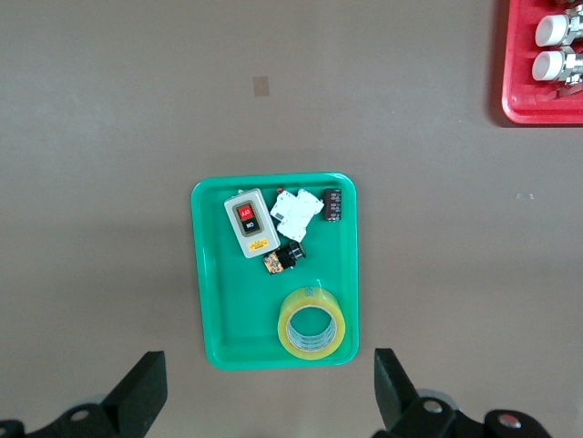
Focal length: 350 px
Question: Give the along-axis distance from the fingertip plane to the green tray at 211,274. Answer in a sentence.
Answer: The fingertips would draw level with the green tray at 211,274 after a forward move of 42.5 cm.

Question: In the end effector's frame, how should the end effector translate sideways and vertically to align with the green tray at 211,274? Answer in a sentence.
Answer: To center the green tray at 211,274 on the tool axis, the gripper moves 12.9 cm left and 6.1 cm down.

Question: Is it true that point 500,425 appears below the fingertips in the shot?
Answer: Yes.

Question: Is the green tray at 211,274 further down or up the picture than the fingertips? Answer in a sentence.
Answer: The green tray at 211,274 is further up in the picture.

